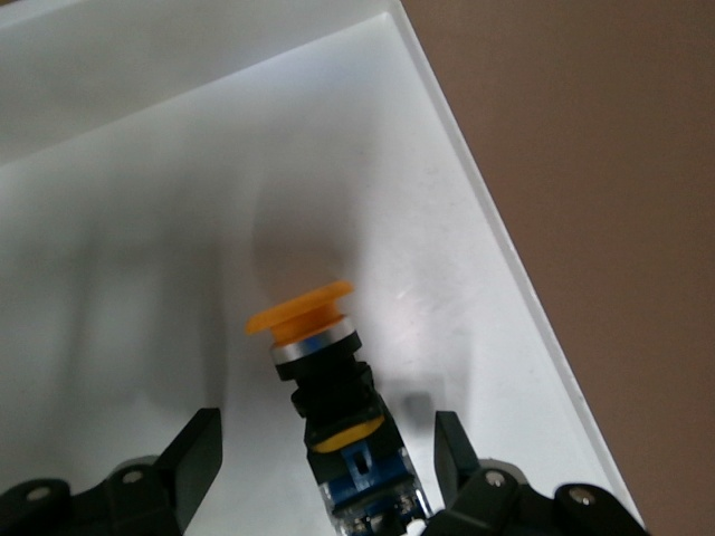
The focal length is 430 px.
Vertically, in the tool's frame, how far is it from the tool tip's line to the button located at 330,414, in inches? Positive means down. -0.7
